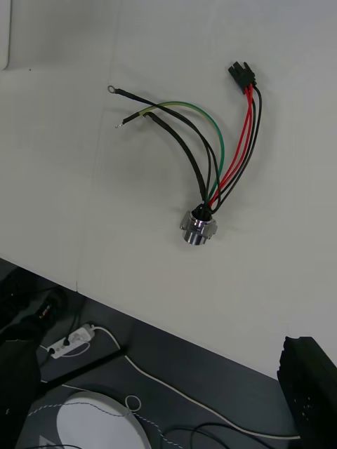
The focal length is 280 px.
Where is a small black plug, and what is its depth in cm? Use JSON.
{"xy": [241, 77], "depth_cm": 24.0}
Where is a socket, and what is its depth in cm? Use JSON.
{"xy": [84, 334], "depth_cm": 132.9}
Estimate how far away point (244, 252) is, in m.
0.280
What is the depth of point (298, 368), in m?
0.091
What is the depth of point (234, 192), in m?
0.270
